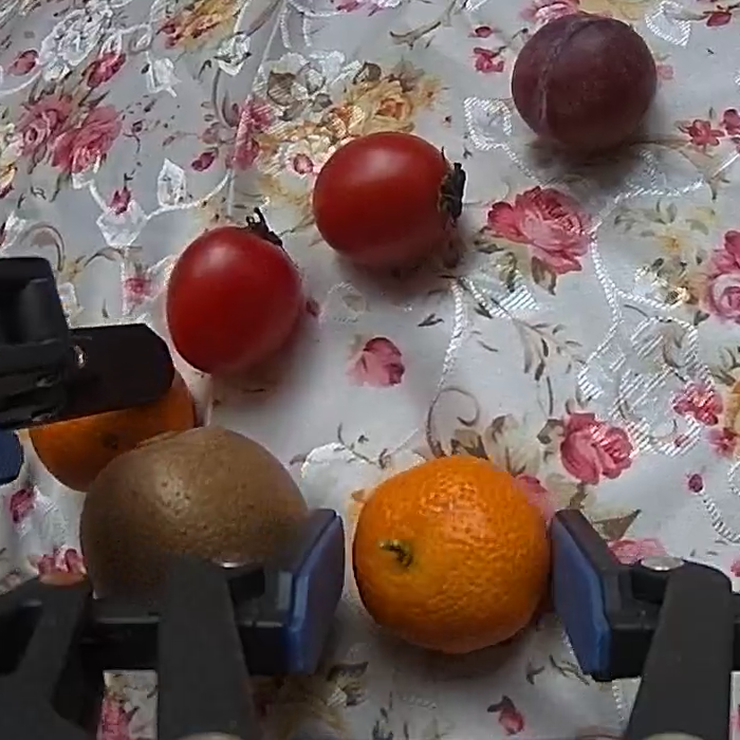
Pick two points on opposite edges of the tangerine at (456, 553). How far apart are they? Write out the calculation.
Real span ≈ 3.4 cm
Endpoints: (357, 584), (545, 526)
Span in the image = √((545 - 357)² + (584 - 526)²) = 197 px
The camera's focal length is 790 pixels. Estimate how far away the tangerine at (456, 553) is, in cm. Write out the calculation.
Distance from the camera = focal length · real span / span in the image = 790 · 3.4 / 197 = 13.6 cm
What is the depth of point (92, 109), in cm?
25.4
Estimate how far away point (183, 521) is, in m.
0.141
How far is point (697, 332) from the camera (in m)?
0.176
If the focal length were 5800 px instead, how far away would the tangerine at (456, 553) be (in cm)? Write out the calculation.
Distance from the camera = focal length · real span / span in the image = 5800 · 3.4 / 197 = 100.1 cm
